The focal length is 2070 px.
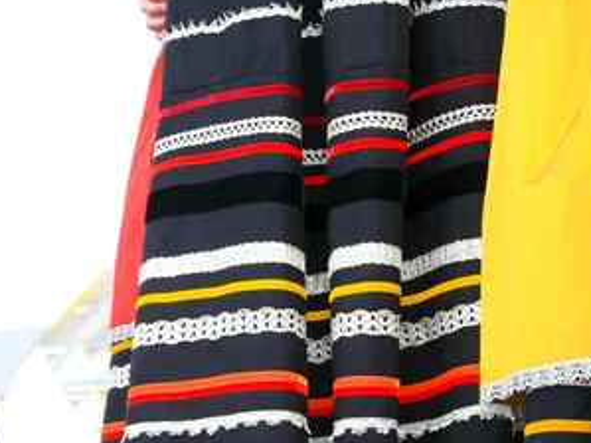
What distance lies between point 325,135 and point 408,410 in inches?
14.6

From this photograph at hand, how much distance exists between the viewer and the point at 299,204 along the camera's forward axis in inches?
101

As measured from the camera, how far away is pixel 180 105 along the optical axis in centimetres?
267

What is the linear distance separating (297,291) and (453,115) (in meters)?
0.32

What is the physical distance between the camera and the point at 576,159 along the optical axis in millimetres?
2188

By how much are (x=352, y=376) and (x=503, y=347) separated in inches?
12.2

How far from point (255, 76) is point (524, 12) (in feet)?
1.39

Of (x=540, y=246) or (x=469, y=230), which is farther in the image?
(x=469, y=230)

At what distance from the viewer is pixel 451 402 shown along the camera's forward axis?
2531 millimetres

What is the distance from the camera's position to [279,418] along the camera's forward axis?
8.01 ft

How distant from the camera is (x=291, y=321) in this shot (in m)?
2.50

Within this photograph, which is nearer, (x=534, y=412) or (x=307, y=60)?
(x=534, y=412)

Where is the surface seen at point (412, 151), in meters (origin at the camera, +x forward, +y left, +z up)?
(2.68, -0.15, 0.09)

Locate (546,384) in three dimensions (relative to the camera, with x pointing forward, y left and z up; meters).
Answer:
(2.13, -0.26, -0.17)

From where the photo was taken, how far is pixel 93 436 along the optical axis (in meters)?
8.93

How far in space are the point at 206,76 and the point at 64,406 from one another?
7.14 m

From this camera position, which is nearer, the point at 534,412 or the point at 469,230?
the point at 534,412

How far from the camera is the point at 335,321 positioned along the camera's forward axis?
8.28 ft

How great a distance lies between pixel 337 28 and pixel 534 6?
0.38m

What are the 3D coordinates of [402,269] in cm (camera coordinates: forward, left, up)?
(263, -14, -6)

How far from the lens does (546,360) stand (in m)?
2.13
